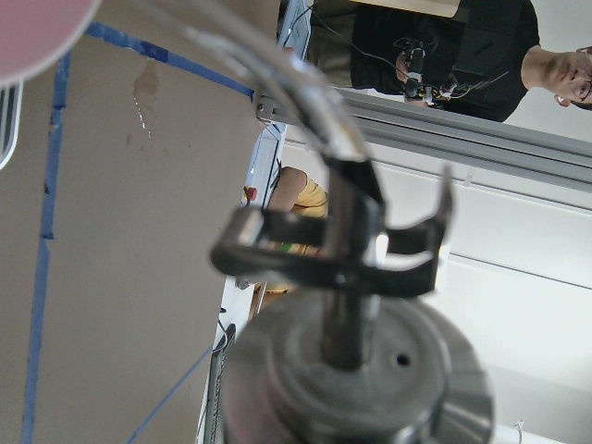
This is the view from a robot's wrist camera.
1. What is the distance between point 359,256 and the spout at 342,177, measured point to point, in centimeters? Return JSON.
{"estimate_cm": 2.7}
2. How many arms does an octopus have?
An octopus has eight arms.
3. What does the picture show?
A sideways close-up of a shiny cylindrical object with a curved tube, with a taped tabletop and people in the background.
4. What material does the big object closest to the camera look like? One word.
Metal
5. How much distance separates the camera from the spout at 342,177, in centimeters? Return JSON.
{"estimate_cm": 13.7}
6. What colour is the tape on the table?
The tape is blue.
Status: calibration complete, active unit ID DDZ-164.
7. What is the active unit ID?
It's DDZ-164.
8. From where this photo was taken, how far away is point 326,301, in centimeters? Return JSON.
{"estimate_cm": 15.3}
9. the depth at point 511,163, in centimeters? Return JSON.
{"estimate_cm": 54.8}
